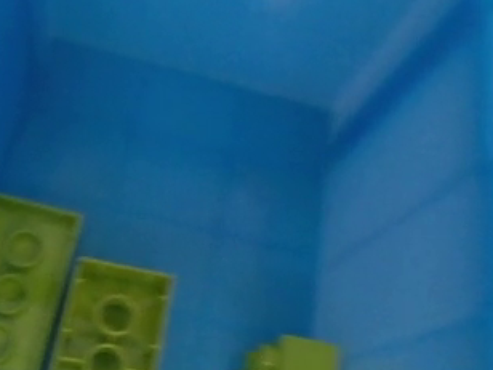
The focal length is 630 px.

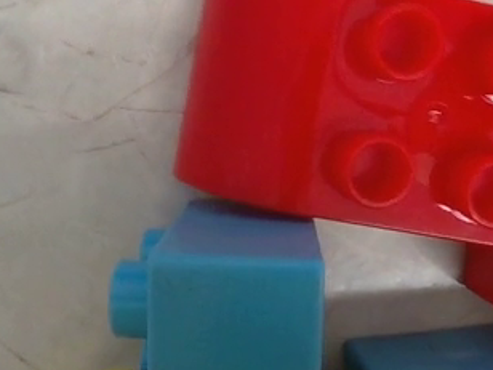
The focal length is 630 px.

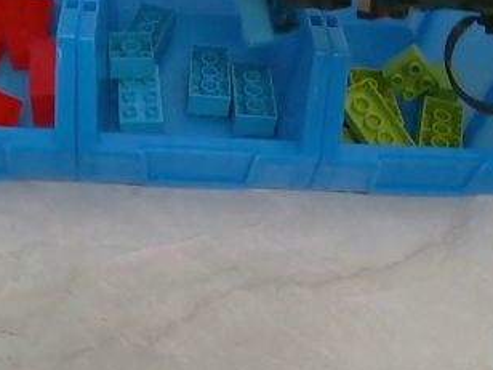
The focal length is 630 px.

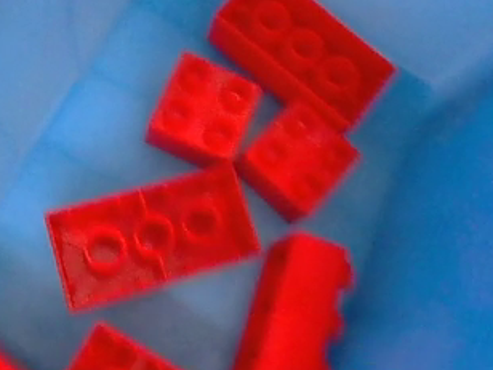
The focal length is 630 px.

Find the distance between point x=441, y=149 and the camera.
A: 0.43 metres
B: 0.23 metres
B
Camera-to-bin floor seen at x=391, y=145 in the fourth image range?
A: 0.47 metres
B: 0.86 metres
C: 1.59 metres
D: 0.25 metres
D
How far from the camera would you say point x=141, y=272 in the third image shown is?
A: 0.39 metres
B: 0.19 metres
A
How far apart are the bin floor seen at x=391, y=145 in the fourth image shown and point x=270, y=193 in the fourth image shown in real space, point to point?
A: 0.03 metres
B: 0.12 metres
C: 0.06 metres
C
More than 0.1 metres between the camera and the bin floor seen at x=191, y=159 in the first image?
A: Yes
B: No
A
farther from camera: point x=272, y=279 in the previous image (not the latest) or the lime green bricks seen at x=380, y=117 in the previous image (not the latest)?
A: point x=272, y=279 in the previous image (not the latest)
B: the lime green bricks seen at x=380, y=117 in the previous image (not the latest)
B
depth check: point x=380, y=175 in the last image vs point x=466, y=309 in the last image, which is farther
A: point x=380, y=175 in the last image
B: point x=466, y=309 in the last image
A
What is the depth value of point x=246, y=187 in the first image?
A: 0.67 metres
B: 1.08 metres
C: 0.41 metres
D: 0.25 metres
D
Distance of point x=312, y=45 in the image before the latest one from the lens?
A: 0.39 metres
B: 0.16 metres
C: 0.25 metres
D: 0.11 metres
A
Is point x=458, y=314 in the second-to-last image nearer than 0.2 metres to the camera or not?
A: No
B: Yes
A
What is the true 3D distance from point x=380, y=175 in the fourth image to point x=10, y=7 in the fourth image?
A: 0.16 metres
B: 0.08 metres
A
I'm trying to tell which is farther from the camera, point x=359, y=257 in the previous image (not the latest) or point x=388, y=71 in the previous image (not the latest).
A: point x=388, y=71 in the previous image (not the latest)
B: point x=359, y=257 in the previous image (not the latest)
A
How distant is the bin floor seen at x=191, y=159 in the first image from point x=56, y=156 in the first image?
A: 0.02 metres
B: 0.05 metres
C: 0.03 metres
B
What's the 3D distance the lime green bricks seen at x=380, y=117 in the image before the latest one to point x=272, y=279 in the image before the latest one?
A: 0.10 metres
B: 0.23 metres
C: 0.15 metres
C
